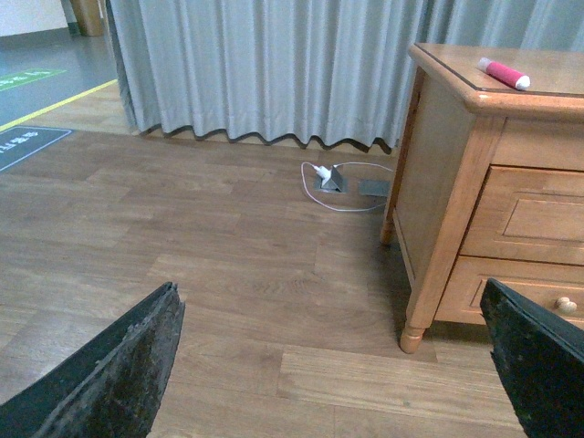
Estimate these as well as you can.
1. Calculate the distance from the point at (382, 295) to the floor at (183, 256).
0.51 metres
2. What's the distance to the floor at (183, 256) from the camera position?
0.96 metres
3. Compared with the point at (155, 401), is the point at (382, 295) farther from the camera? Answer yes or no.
yes
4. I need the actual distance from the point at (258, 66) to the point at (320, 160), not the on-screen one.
0.45 metres
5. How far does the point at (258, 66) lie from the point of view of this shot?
1.44 metres
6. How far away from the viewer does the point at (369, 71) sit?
1.42 metres
